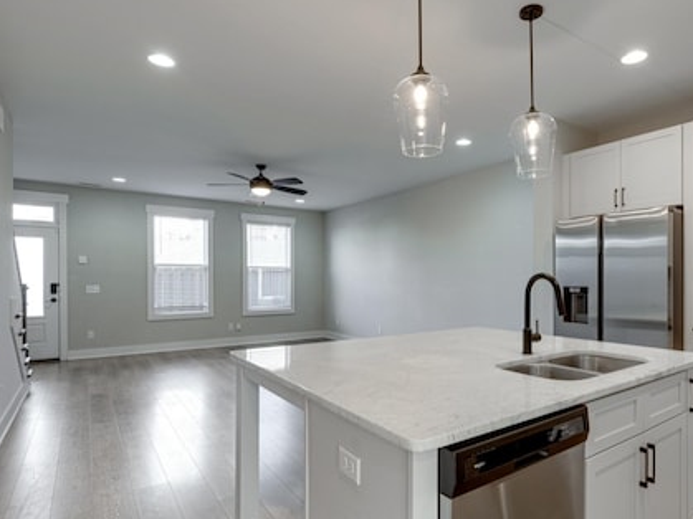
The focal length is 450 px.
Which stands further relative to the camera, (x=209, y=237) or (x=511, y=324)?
(x=209, y=237)

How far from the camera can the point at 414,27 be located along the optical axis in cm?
264

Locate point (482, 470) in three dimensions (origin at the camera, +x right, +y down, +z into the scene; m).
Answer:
(0.34, 0.52, 1.06)

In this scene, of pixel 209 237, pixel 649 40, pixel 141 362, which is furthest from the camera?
pixel 209 237

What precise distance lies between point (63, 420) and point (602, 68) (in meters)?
5.15

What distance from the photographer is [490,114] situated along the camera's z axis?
3.90 metres

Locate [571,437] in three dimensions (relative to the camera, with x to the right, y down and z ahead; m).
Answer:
(0.69, 0.54, 1.27)

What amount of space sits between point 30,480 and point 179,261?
5403 mm

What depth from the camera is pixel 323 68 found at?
3.22m

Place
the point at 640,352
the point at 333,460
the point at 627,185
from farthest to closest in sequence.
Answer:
1. the point at 627,185
2. the point at 640,352
3. the point at 333,460

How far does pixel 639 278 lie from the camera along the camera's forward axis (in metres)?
3.15

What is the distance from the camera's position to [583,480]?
1.32 m

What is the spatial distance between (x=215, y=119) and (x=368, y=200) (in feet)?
13.4

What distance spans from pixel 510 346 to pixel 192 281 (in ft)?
22.6

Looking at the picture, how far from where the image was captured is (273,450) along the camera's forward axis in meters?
3.31

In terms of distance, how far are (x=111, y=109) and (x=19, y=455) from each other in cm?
277

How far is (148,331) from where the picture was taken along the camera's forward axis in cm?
783

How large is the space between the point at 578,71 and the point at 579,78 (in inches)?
4.4

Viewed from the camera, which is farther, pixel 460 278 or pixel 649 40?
pixel 460 278

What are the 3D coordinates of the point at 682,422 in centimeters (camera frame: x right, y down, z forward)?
(145, 70, 176)

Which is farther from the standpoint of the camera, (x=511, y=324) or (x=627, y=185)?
(x=511, y=324)

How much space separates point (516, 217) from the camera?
520 centimetres

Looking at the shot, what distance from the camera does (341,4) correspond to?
248cm
